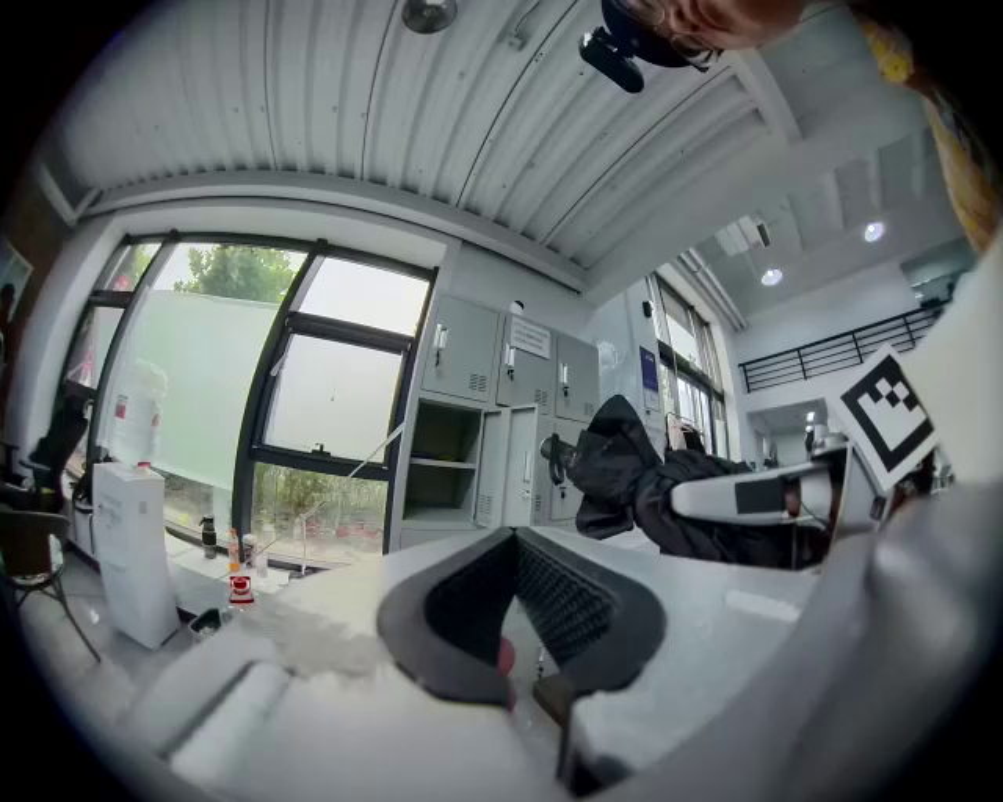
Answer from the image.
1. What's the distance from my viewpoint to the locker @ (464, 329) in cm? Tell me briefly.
Roughly 92.1 cm.
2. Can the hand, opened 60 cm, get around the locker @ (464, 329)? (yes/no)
yes
